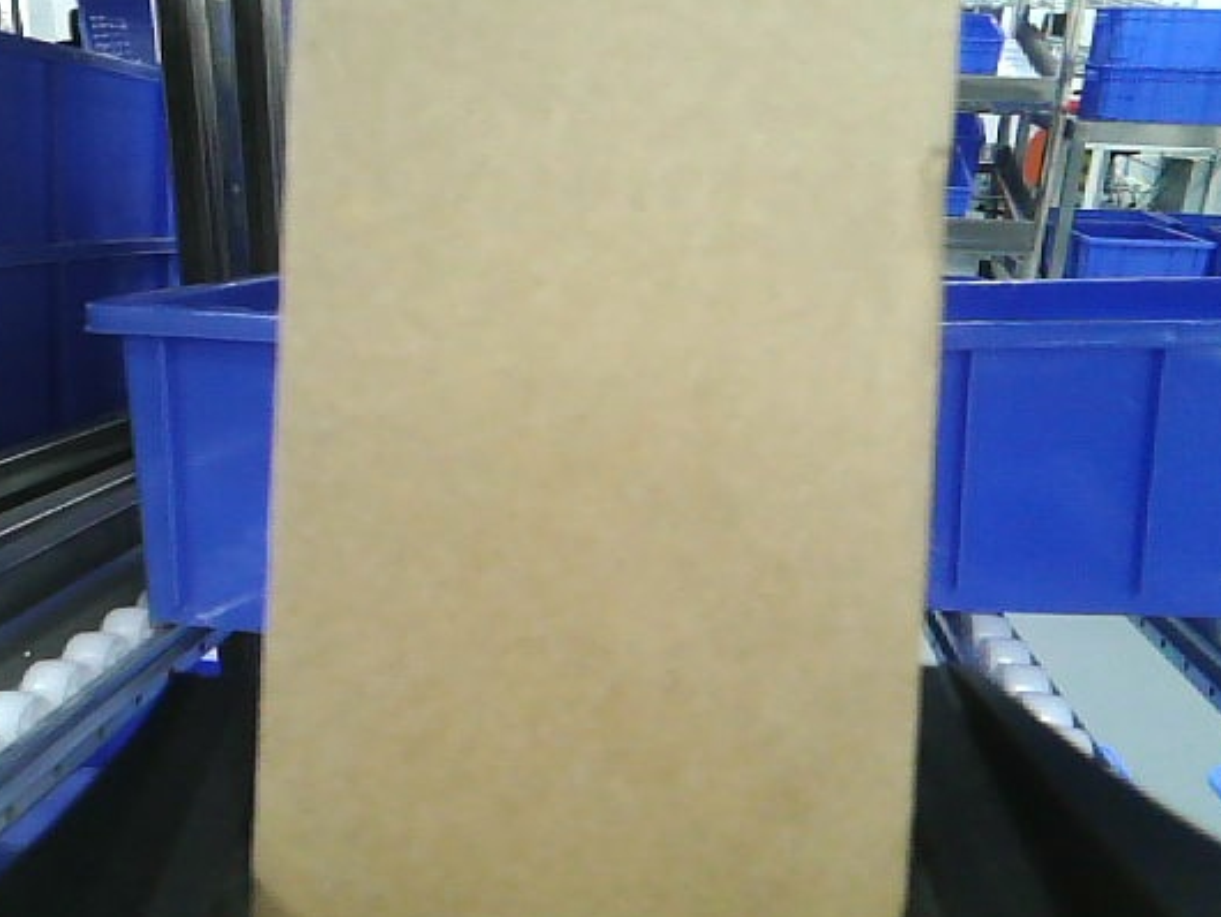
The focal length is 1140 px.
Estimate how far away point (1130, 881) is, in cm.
7.1
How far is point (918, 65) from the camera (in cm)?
7.7
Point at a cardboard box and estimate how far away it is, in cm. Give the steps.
Pixel: (613, 427)
Opposite edges: (274, 453), (932, 485)
Span in the image = sqrt((932 - 274)^2 + (485 - 453)^2) = 659 px
True span ≈ 4.6 cm
Depth = focal length * true span / span in the image = 1140 * 4.6 / 659 = 8.0 cm
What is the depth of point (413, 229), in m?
0.08
